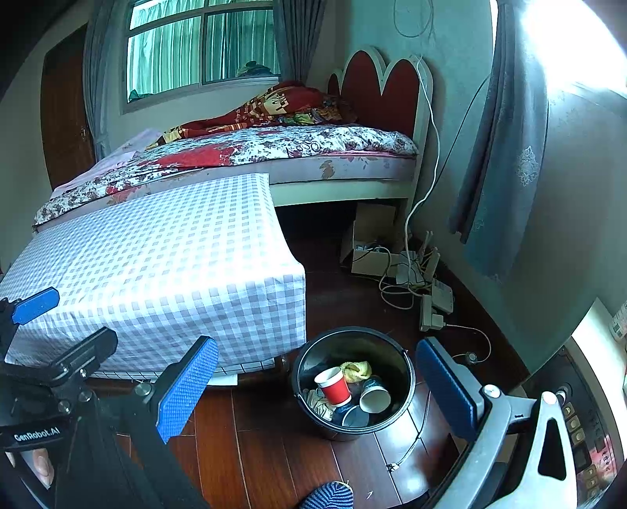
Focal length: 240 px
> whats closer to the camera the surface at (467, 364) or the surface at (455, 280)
Going with the surface at (467, 364).
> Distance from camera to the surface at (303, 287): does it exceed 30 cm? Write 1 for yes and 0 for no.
1
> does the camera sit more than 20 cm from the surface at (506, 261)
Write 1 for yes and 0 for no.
1
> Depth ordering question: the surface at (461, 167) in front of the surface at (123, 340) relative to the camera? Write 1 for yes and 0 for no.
0
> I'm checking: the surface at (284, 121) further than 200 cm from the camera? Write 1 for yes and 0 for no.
0
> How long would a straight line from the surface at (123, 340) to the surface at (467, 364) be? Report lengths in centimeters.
About 96.8 cm.
